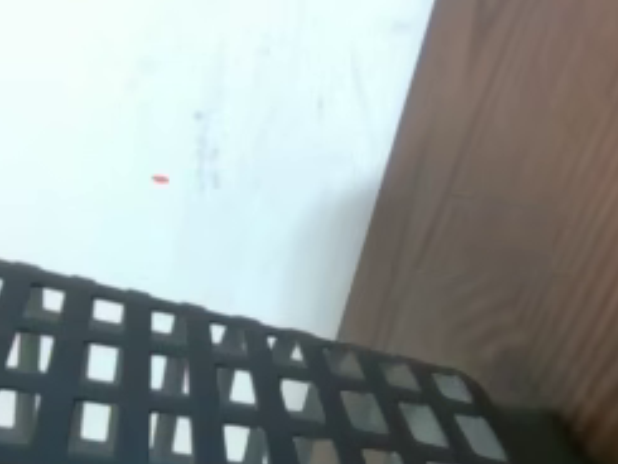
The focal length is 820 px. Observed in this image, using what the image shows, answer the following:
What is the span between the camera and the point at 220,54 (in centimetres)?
58.4

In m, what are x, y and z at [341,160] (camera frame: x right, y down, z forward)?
(0.022, -0.051, 0.615)

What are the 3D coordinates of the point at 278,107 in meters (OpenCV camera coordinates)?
(-0.024, -0.088, 0.600)

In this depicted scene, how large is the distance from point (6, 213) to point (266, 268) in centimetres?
20.2

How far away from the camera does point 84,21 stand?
0.568m

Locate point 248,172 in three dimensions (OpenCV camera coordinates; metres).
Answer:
(-0.046, -0.043, 0.613)

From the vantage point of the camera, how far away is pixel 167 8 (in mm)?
570

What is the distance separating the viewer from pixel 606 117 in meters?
0.316

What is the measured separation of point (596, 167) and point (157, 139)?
35.7 cm

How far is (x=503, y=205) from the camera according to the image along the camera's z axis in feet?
1.333

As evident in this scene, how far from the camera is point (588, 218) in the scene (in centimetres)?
32.2

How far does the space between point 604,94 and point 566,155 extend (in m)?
0.032

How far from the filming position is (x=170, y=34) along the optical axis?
1.890 ft

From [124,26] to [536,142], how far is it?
31.5cm

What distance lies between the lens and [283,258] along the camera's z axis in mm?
636

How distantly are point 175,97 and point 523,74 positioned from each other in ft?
0.899

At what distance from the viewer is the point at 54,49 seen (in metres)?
0.572
